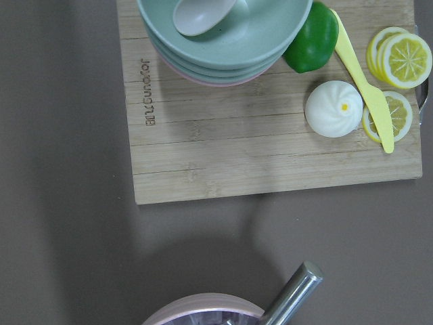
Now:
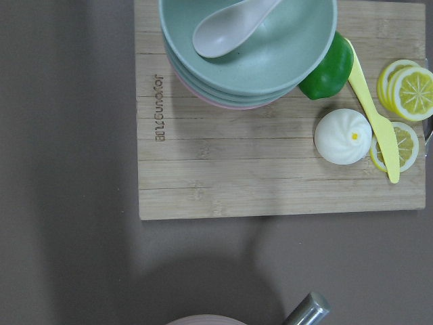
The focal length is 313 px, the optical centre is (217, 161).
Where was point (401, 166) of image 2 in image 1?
[395, 135]
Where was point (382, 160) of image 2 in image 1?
[375, 131]
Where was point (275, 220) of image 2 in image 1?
[271, 197]
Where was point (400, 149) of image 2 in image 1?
[394, 118]
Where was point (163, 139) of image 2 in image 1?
[153, 123]
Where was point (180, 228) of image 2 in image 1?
[178, 211]
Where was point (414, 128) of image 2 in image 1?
[406, 96]
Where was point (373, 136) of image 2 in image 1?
[365, 107]
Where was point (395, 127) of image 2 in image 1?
[387, 96]
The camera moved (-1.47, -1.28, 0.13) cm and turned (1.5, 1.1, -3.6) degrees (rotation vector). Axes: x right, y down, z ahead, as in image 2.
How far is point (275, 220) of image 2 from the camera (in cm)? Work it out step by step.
In image 1: (271, 197)
Lens distortion: small
Corrected for the turn = (271, 197) rotated by (-1.5, -1.1, 3.6) degrees = (262, 208)
Shift in x = 262 - 275 = -13 px
Pixels from centre = 262 - 217 = 45 px
Depth = (focal length * move right - pixels from centre * move ahead) / shift = (313 * (-1.47) - 45 * 0.13) / (-13) = (-460.11 - 5.85) / (-13) = -465.96 / (-13) = 35.8 cm
